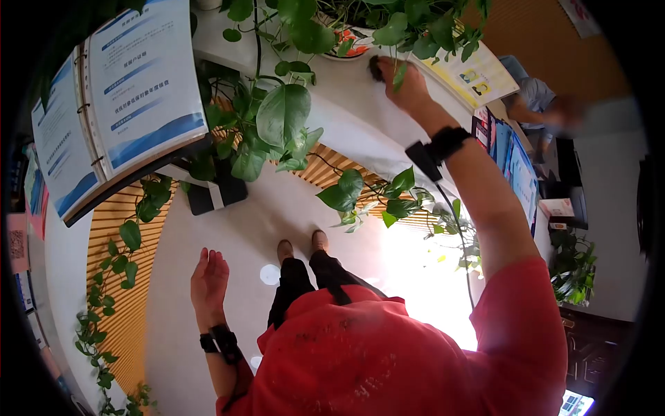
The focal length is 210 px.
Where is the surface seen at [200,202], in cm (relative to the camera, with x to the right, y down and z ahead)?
(-71.1, -2.2, 100.2)

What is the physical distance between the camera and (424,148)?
28.9cm

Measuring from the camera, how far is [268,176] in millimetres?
1125

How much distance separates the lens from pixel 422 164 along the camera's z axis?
296 mm

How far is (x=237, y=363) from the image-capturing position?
25.0cm

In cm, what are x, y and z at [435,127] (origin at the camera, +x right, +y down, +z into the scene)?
(14.6, -11.1, 26.2)

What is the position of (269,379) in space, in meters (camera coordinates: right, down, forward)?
(-0.066, 0.184, 0.164)

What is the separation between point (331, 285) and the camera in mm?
408

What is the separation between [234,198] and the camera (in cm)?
106.5

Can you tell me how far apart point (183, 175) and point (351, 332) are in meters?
1.189

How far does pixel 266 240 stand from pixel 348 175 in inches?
28.36

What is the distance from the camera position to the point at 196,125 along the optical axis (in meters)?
0.274

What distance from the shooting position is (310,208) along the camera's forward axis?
120.1 cm

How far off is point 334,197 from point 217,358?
0.524m

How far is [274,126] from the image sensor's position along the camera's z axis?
0.866ft

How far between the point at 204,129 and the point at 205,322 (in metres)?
0.324
